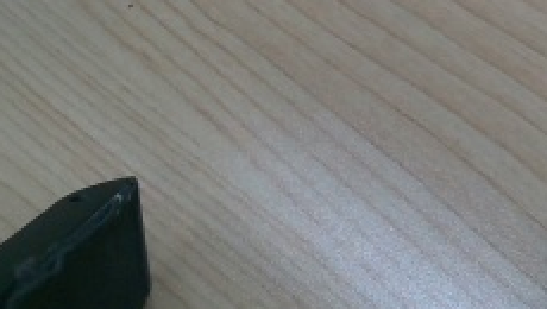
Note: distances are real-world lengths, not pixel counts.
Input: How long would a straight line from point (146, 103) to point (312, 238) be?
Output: I'd say 5.0 centimetres.
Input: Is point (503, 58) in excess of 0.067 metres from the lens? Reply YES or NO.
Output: YES
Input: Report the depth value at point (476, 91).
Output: It's 11.3 centimetres away.
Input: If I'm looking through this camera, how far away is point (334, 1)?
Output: Depth: 13.1 centimetres.
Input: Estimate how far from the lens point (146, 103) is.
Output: Roughly 12.2 centimetres.
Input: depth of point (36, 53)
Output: 13.3 centimetres or so.
